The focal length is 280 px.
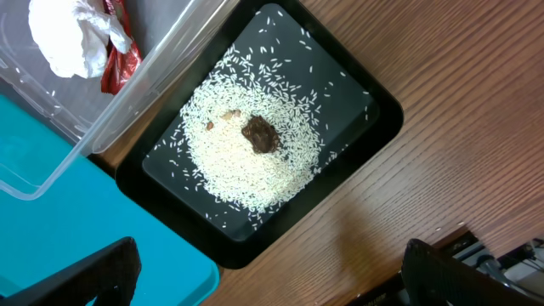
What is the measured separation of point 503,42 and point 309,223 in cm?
27.9

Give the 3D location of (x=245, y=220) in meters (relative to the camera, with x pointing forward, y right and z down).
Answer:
(0.357, -0.031, 0.089)

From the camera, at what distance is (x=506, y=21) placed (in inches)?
10.16

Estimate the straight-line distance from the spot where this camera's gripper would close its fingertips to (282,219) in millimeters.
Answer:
250

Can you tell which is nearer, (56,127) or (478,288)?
(478,288)

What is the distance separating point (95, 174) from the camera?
35.1 cm

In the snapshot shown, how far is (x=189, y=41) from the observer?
0.278 m

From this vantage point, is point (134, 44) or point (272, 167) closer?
point (134, 44)

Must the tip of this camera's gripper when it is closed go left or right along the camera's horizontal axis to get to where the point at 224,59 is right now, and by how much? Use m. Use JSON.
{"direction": "left", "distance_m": 0.047}

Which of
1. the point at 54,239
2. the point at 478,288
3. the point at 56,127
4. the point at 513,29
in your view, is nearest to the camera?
the point at 478,288

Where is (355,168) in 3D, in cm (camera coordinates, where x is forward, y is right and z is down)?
(28.2, 8.8, 1.7)

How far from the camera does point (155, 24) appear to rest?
0.918ft

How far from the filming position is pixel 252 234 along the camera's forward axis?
0.362 m

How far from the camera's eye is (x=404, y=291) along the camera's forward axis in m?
0.362

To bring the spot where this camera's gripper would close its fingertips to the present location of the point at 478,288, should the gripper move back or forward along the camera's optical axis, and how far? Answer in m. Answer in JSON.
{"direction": "back", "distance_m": 0.033}

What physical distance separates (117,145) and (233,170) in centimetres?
14.6

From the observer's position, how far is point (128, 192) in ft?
1.033

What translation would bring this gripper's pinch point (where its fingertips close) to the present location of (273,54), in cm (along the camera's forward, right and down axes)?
(18.8, 0.4, -13.5)

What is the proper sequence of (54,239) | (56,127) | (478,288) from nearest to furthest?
(478,288)
(56,127)
(54,239)

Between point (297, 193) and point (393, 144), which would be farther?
point (297, 193)

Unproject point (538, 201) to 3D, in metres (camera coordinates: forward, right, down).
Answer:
(0.319, 0.313, 0.058)

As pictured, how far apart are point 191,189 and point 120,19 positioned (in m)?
0.198

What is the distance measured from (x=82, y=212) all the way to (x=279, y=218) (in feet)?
0.886

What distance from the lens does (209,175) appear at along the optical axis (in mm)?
337

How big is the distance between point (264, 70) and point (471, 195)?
0.281 m

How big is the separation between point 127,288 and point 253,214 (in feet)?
0.879

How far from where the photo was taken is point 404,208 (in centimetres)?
33.5
